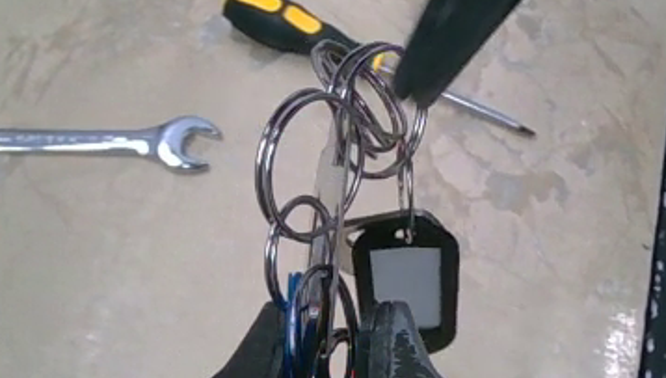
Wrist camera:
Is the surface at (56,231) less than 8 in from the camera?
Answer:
No
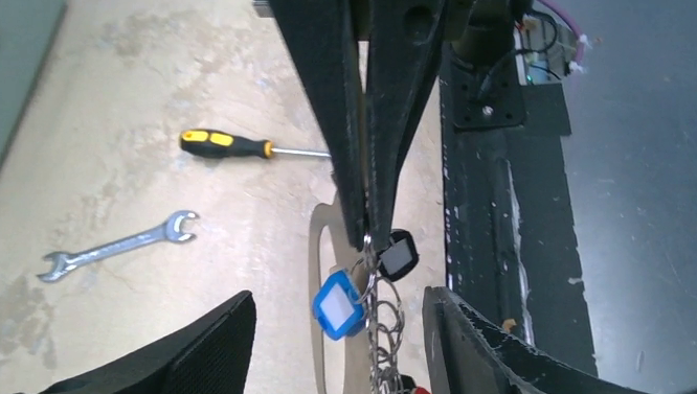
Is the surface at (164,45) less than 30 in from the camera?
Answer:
Yes
